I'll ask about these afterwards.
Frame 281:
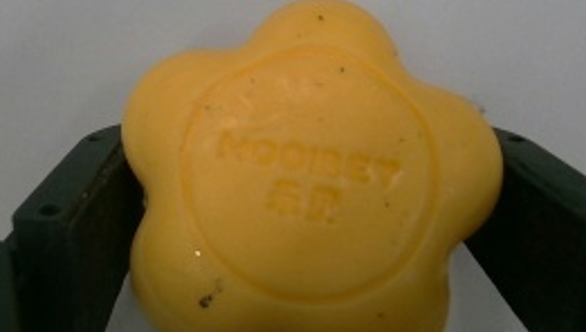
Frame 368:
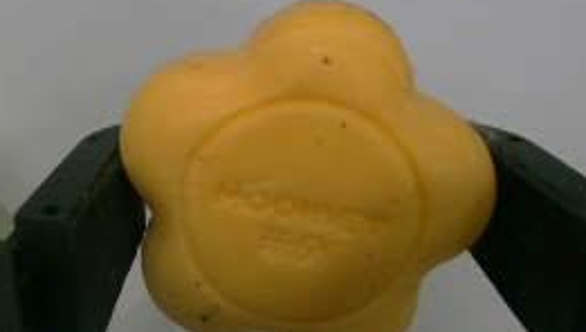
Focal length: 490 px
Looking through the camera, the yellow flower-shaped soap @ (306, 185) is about 7.0 cm away.
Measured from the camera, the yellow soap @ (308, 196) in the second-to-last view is 7.3 cm away.
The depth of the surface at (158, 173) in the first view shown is 6.5 cm.
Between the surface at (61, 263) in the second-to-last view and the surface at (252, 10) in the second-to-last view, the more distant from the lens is the surface at (252, 10) in the second-to-last view.
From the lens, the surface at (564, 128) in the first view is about 11.5 cm away.
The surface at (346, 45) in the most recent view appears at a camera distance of 6.8 cm.
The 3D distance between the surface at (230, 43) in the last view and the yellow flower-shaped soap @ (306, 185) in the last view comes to 12.6 cm.
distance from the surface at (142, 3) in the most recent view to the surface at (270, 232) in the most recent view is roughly 14.6 cm
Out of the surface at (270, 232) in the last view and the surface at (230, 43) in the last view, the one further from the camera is the surface at (230, 43) in the last view.
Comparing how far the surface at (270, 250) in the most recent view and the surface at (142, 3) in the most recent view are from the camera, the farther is the surface at (142, 3) in the most recent view.
